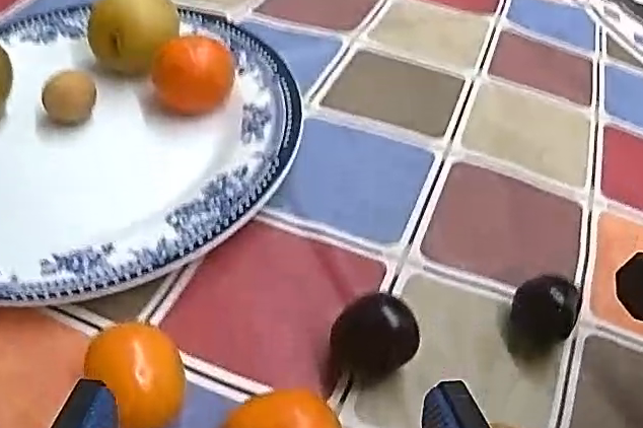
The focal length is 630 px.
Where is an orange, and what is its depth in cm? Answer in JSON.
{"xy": [192, 73], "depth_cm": 28.4}
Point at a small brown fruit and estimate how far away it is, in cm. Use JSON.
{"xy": [70, 98], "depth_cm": 28.5}
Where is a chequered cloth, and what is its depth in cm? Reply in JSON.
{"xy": [379, 174], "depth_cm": 27.9}
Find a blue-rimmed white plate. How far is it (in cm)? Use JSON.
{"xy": [75, 205], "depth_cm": 25.9}
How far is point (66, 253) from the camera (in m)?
0.234
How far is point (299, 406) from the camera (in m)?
0.175
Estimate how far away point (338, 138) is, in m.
0.295
